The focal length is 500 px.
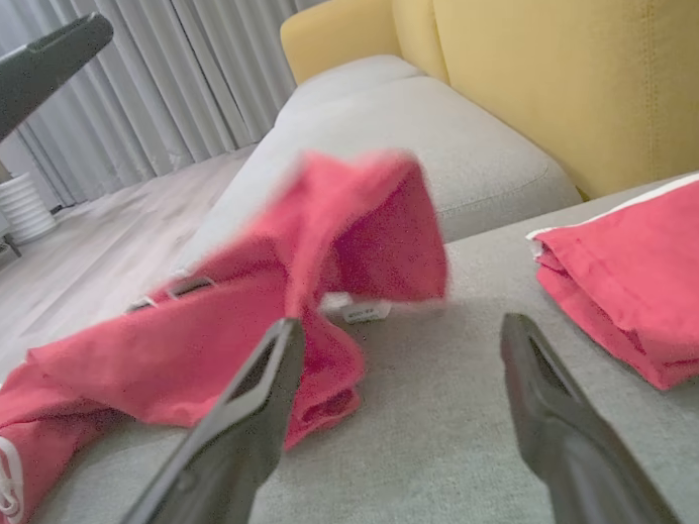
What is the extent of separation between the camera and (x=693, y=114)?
469 mm

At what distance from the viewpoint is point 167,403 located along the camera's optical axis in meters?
0.287

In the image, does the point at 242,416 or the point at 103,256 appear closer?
the point at 242,416

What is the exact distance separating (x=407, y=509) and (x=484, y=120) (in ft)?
2.373

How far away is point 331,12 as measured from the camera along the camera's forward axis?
2656 mm

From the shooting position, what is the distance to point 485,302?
296 mm

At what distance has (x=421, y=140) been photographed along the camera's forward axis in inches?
29.62

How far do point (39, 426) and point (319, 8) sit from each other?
284.9cm

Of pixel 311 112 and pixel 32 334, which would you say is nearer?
pixel 311 112

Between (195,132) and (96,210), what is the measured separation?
83.3 cm

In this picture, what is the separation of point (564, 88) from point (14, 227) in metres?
3.132

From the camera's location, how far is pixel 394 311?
1.044 ft

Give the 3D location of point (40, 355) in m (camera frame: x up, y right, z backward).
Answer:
(-0.055, -0.178, -0.300)

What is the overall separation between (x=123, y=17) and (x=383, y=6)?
1.774 meters

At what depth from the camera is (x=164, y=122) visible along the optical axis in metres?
3.568

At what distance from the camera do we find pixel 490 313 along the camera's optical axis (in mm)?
284

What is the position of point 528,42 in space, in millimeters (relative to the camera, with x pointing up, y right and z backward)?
(319, 261, -719)

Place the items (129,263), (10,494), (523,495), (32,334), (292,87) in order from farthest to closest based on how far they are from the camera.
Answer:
1. (292,87)
2. (129,263)
3. (32,334)
4. (10,494)
5. (523,495)

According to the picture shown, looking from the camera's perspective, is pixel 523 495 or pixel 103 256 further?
pixel 103 256

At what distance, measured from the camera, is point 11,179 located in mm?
2972

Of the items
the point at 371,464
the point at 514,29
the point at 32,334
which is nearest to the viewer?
the point at 371,464

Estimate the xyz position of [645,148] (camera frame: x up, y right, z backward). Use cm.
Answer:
(12.1, 31.4, -50.7)

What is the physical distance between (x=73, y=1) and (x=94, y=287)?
2.311 metres
